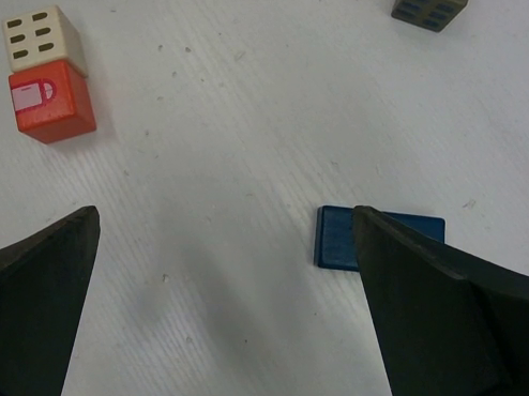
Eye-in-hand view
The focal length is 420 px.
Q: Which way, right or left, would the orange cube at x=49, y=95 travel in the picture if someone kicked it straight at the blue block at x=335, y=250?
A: Right
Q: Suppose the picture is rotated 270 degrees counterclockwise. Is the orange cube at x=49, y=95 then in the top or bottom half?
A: Top
